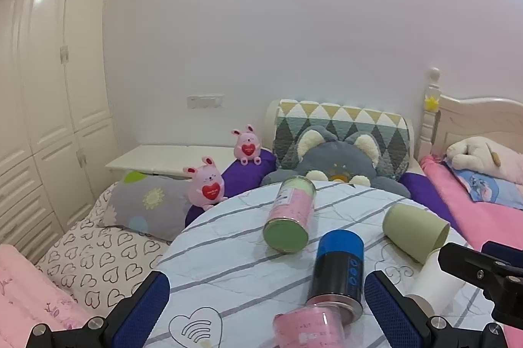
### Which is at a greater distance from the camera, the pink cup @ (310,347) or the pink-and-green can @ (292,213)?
the pink-and-green can

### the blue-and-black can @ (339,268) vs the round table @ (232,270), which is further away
the round table

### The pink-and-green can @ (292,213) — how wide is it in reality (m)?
approximately 0.06 m

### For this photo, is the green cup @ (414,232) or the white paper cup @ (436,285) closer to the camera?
the white paper cup

